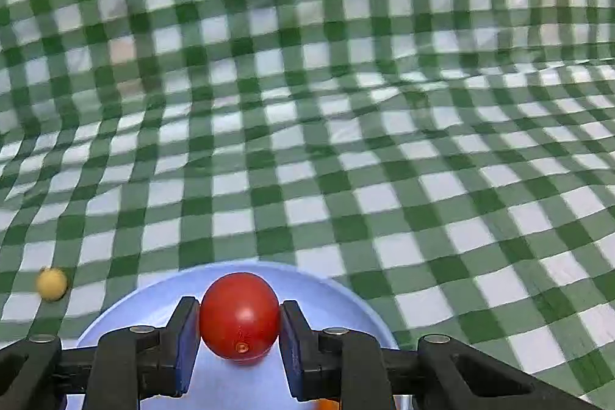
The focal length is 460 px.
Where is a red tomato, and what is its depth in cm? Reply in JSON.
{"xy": [238, 310], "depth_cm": 13.6}
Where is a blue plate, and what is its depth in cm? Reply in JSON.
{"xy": [229, 398], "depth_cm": 25.0}
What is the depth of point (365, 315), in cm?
25.5
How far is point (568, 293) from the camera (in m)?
0.257
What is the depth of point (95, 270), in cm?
36.6
